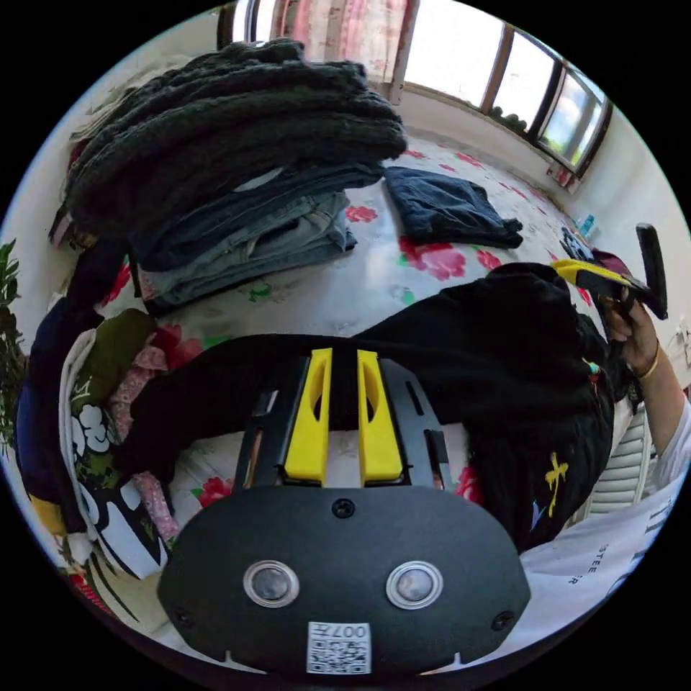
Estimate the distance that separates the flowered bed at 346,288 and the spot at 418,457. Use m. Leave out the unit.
0.284
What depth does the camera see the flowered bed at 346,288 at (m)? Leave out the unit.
0.311
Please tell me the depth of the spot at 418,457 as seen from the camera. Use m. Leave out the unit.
0.065
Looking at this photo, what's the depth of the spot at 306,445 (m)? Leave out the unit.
0.069
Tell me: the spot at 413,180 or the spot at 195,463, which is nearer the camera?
spot at 195,463
